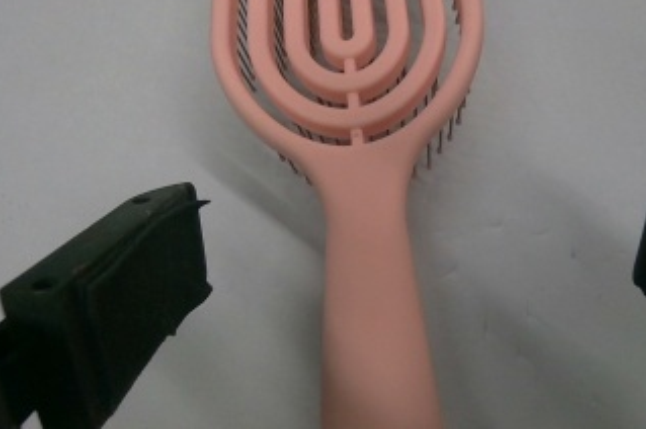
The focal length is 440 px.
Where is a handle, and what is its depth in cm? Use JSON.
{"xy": [377, 369], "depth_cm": 8.9}
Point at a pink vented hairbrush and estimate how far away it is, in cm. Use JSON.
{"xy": [349, 98], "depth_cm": 11.5}
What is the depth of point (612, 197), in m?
0.138
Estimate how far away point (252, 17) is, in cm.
12.2
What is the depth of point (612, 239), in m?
0.133
